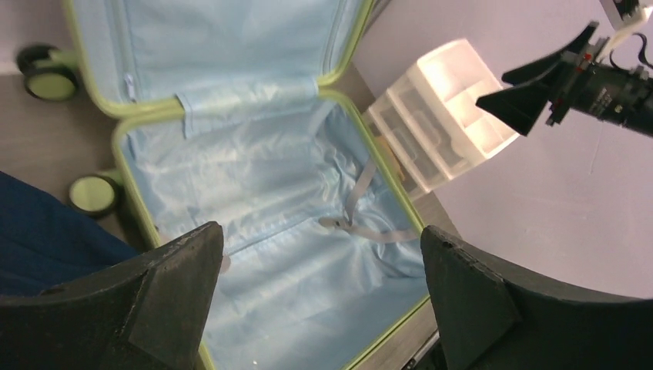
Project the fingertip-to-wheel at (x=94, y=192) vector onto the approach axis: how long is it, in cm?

18.8 cm

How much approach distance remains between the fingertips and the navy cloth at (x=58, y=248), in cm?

8.2 cm

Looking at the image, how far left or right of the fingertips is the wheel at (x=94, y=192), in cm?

29.9 cm left

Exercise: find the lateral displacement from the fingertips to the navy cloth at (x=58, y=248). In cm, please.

26.6 cm left

